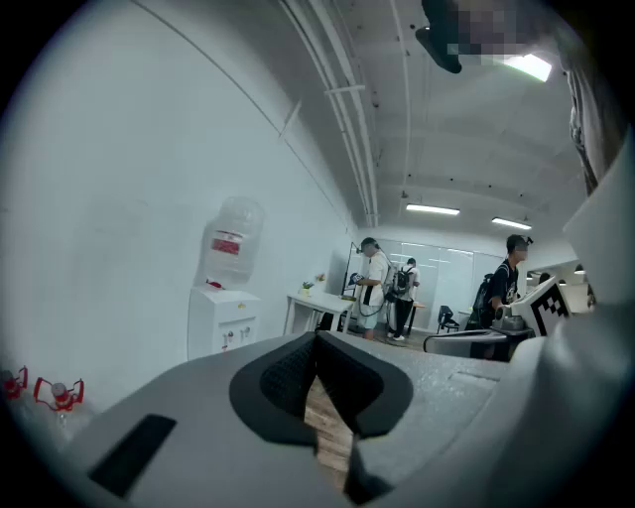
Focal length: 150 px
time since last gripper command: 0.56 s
Please give distance of point (409, 317) from the bottle @ (231, 244).
4.09 m.
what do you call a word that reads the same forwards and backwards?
A palindrome
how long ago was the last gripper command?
0.56 s ago
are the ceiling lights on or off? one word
On
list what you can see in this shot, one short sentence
A water dispenser with a big bottle, a white table, a few people with backpacks, ceiling lights, red-handled items on the left and the gripper's black jaws.
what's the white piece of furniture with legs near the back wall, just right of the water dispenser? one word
Table
